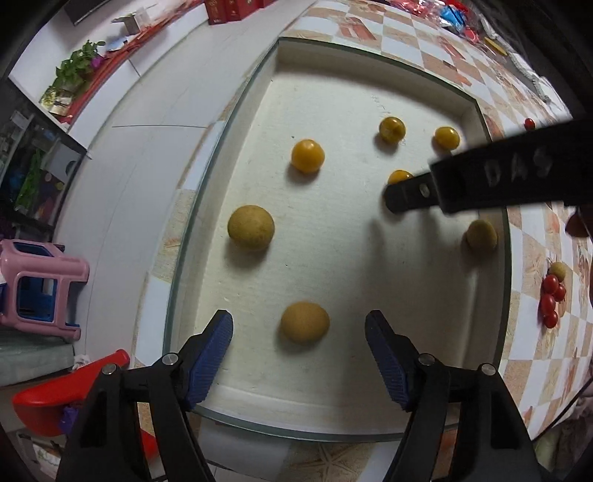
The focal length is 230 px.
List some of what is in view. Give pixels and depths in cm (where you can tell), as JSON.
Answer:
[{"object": "white tray", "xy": [371, 408], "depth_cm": 12.4}, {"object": "checked table", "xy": [556, 371]}, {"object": "tan round fruit", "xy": [305, 321], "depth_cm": 11.4}]

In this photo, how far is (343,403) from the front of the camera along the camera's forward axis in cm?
12.4

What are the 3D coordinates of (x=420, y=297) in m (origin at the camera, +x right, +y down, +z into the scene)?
(0.082, 0.030, 0.136)

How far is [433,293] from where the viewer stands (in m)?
0.14

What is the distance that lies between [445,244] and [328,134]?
12.0cm

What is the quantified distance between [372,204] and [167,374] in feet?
0.48

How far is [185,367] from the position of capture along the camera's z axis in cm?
6.9

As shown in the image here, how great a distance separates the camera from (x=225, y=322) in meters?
0.10

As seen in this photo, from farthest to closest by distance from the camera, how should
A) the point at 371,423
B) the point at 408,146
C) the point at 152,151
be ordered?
the point at 152,151 → the point at 408,146 → the point at 371,423

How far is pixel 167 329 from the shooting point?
0.10m

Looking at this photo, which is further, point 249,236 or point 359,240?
point 359,240

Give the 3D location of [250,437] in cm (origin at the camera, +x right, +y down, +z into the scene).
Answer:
(-3.4, 12.7, 11.8)

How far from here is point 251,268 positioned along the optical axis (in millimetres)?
136

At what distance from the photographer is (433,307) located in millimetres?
136

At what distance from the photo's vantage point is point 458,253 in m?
0.14

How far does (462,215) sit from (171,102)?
877 millimetres

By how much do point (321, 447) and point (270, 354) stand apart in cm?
8.2
